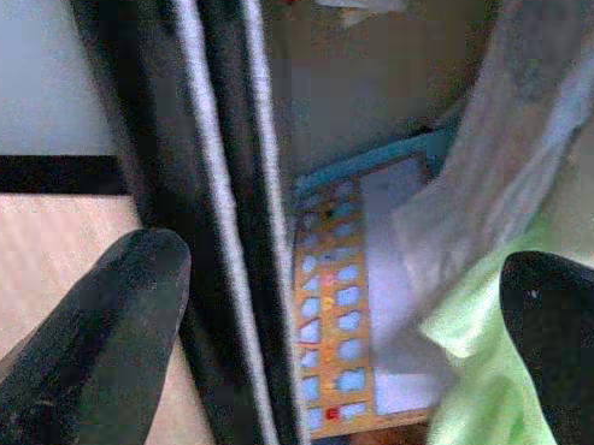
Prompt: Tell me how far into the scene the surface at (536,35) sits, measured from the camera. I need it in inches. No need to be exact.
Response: 16 inches

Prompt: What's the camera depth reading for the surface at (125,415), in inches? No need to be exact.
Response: 3 inches

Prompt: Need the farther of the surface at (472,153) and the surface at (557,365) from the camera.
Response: The surface at (472,153)

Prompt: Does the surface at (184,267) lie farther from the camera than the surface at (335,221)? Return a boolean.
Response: False

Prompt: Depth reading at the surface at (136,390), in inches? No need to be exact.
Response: 3 inches

